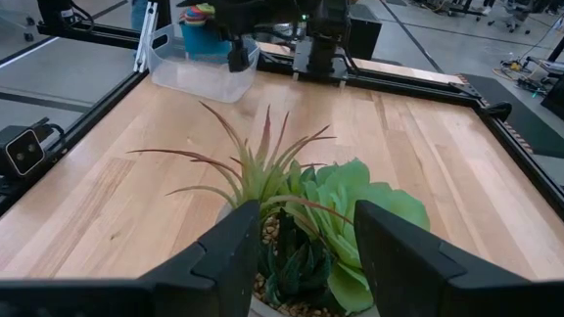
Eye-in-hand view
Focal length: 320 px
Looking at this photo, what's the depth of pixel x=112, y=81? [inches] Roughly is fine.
Seen from the camera, pixel x=112, y=81 lies at a depth of 89 in.
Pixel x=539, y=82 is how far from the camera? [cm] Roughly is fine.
Measured from the camera, pixel x=539, y=82 is 343 cm away.
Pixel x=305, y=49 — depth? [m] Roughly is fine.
Pixel x=305, y=49 has a depth from the camera of 0.79 m.
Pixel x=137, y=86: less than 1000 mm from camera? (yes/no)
Yes
